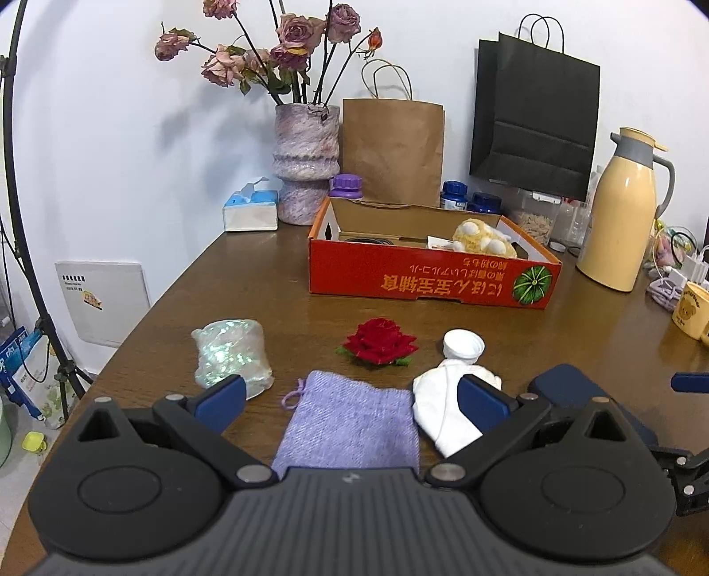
the white cloth at pixel (437, 408) range from camera: 22.8 centimeters.
the cream thermos jug at pixel (621, 213) compared to the small white ribbed dish at pixel (463, 344), nearer: The small white ribbed dish.
depth of the red cardboard box at pixel (426, 279): 38.4 centimeters.
farther from camera (the surface at (298, 138) vs the brown wooden desk at pixel (266, 284)): The surface at (298, 138).
the iridescent cup at pixel (233, 350) depth from viewpoint: 22.6 centimeters.
